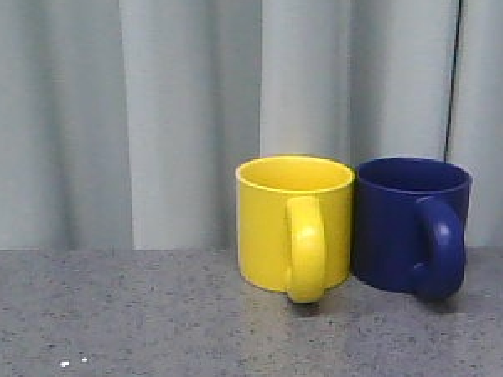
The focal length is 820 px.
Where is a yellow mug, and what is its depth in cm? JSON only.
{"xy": [295, 196], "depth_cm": 57.5}
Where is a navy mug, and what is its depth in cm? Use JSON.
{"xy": [411, 200], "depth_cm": 57.9}
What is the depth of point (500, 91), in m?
0.65
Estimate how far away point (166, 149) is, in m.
0.65
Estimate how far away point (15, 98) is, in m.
0.62
